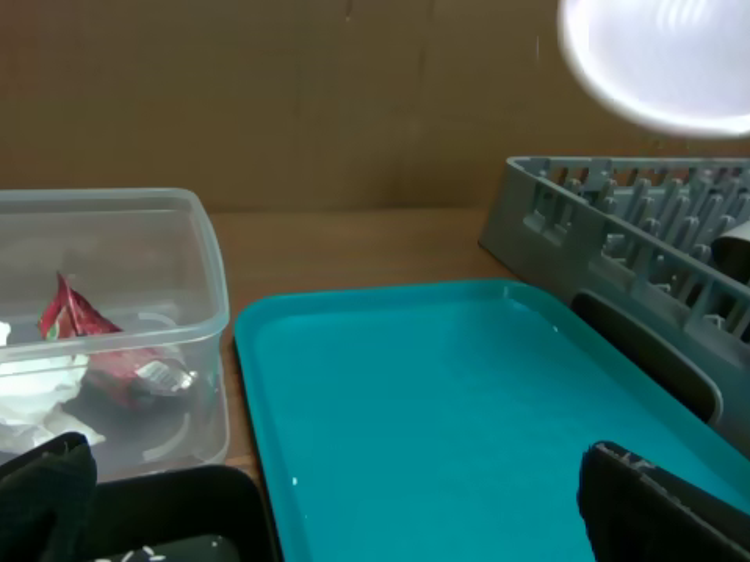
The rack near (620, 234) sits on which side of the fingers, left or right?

Right

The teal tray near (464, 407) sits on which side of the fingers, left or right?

Right

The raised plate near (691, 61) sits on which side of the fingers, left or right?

Right

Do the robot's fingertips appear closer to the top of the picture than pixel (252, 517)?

Yes

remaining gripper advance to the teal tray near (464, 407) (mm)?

Approx. 212 mm

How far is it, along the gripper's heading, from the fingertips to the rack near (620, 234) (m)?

Approx. 0.343 m

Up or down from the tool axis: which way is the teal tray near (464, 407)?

Down

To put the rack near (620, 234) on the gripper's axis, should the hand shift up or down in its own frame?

Down

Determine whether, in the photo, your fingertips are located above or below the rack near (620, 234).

Below

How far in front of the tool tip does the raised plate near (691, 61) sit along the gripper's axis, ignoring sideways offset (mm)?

Approx. 272 mm

